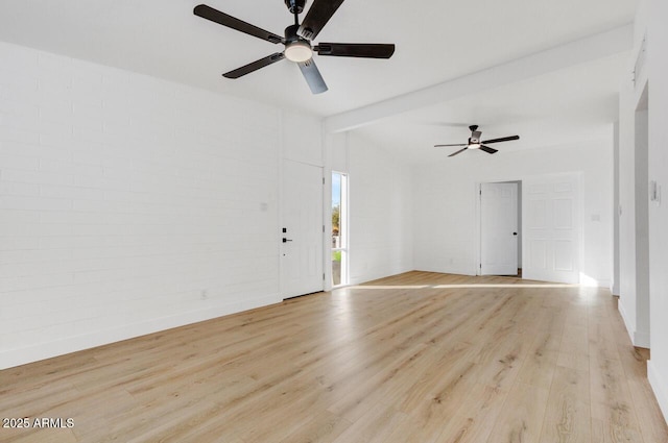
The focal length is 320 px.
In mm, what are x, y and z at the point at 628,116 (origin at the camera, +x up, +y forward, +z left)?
(1080, 3328, -3021)

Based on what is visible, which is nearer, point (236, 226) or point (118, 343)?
point (118, 343)

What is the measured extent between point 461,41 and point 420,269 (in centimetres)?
606

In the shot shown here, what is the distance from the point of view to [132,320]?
3.46 meters

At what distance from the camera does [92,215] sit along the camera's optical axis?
128 inches

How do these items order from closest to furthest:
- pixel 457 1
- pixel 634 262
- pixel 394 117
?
pixel 457 1, pixel 634 262, pixel 394 117

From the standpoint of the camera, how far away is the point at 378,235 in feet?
23.1

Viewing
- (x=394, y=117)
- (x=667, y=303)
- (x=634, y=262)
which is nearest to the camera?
(x=667, y=303)

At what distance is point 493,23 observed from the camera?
2828 mm

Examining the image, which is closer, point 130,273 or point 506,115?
point 130,273

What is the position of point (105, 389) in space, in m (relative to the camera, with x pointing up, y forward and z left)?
(-1.21, 2.34, 1.64)

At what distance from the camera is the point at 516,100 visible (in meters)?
4.46

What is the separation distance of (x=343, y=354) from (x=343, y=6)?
9.59 feet

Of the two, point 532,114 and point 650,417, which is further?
point 532,114

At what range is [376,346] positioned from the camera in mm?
3072

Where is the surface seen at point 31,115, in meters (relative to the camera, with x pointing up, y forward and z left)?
(0.96, 2.94, 2.74)

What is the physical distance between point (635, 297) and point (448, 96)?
2836 mm

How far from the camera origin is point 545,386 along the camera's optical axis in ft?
7.52

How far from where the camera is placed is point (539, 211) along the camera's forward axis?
267 inches

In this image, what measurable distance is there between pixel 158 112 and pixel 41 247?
179 centimetres

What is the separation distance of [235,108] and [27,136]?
218 cm

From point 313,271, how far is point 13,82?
418 centimetres

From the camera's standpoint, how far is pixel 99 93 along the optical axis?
130 inches
